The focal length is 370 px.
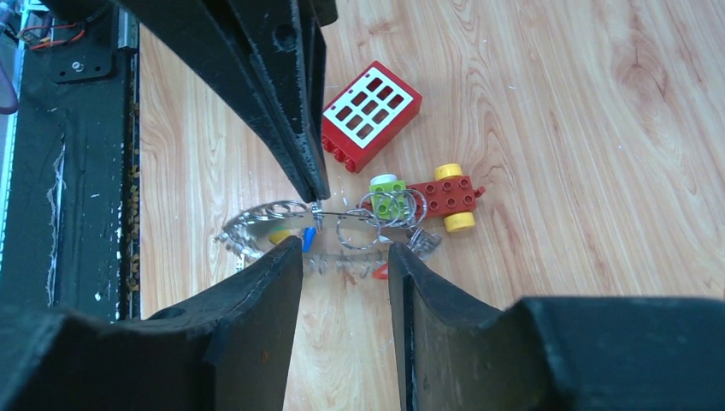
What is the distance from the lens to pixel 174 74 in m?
0.42

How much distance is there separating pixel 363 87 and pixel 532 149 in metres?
0.18

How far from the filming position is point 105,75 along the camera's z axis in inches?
16.19

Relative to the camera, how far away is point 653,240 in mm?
351

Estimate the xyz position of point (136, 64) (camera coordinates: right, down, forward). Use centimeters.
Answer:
(-26.0, -16.2, 42.5)

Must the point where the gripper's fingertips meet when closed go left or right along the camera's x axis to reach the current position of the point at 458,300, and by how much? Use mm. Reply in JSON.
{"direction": "right", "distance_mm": 29}

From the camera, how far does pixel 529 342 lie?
0.03 meters

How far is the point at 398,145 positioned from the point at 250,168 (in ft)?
0.52

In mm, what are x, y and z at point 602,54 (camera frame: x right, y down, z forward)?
(271, -166, 404)

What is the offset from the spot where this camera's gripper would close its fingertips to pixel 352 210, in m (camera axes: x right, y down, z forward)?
(0.000, -0.011, 0.209)

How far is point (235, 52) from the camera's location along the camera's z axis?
0.387 feet

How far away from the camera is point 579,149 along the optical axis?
377 millimetres

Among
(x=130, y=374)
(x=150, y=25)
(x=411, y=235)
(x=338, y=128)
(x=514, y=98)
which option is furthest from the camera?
(x=514, y=98)

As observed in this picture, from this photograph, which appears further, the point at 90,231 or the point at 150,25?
the point at 90,231

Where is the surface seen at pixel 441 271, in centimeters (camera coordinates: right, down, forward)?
(7.9, 6.5, 35.1)

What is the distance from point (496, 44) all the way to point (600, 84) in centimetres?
12.0

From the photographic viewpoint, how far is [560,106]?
1.279ft

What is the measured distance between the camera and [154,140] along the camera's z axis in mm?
397

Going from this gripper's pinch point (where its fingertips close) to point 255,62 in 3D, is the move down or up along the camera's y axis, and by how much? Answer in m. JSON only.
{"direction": "up", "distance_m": 0.066}

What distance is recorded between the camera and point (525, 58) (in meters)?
0.41

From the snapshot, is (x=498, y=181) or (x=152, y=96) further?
(x=152, y=96)

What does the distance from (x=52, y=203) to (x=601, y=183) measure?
0.56 m

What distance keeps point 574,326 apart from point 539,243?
1.176 feet

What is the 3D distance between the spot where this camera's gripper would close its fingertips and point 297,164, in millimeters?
41

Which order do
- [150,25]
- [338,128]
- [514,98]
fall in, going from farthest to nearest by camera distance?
[514,98] > [338,128] > [150,25]

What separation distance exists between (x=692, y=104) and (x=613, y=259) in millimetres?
197

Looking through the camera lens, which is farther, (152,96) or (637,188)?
(152,96)
